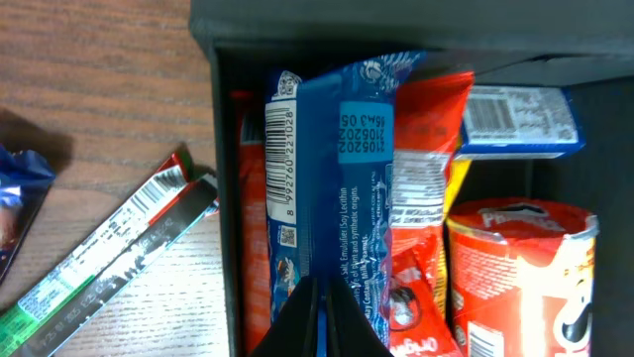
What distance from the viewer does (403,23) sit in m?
0.10

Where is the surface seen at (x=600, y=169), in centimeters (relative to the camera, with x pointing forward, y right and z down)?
(16.9, 15.0, -0.5)

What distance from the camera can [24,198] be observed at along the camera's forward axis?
14.6cm

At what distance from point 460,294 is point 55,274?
0.20 meters

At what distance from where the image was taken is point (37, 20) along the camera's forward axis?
5.80 inches

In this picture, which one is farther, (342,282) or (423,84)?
(423,84)

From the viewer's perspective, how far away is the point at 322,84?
98mm

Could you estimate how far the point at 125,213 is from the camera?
150mm

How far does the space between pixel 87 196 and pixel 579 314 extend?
24.6cm

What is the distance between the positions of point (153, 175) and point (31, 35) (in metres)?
0.08

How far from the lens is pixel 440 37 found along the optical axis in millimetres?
106

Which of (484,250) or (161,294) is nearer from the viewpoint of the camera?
(484,250)

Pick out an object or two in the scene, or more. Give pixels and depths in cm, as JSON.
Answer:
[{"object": "blue wrapper", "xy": [15, 198], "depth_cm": 14.3}, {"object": "blue snack pack", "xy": [327, 170], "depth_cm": 10.1}, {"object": "green-and-red wrapped bar", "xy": [109, 252], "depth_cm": 15.0}]

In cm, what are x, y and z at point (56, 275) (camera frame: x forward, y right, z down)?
(14.7, -12.2, 4.5)

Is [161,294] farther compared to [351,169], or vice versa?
[161,294]

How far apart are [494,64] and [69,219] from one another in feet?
0.70

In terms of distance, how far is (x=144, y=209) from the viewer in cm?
15.1

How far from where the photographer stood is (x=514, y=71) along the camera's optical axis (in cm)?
14.6
